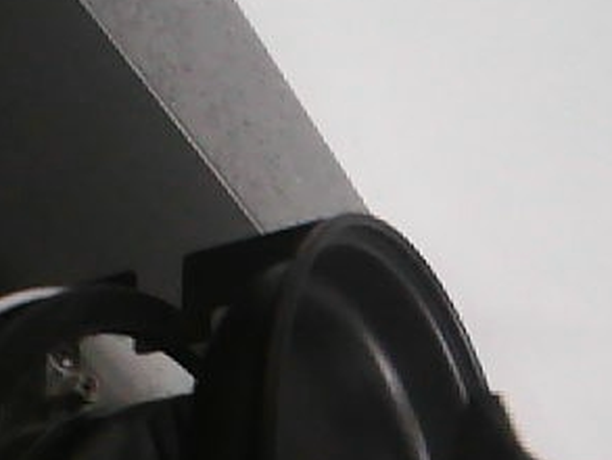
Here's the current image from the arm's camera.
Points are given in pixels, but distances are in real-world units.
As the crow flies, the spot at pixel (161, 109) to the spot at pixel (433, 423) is 15 cm.
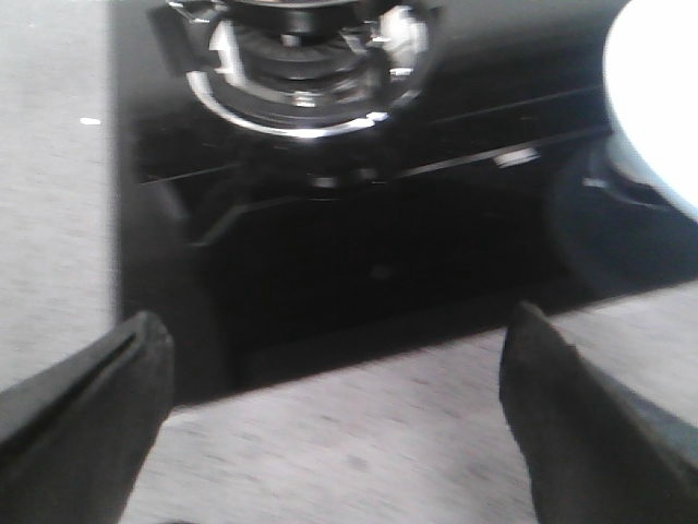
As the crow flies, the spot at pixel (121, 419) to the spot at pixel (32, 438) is 2 cm.
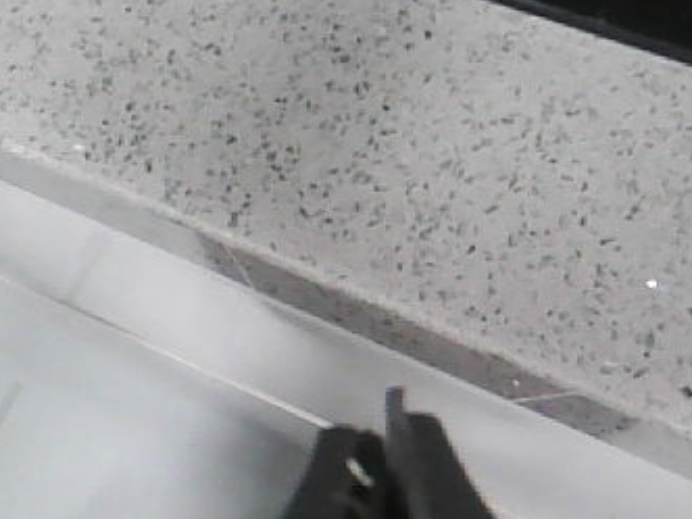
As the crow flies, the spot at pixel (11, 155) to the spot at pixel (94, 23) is 4 cm.
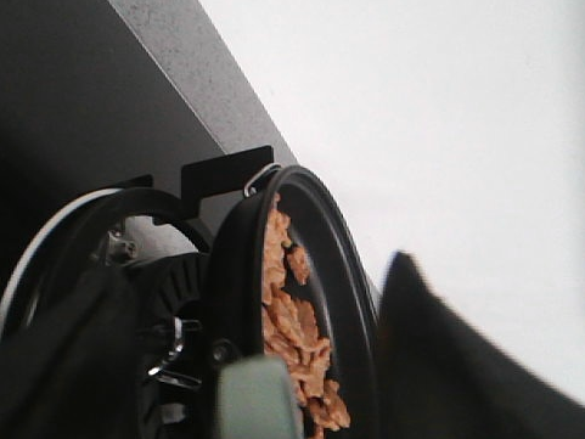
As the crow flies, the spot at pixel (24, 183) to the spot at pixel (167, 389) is 9 cm.
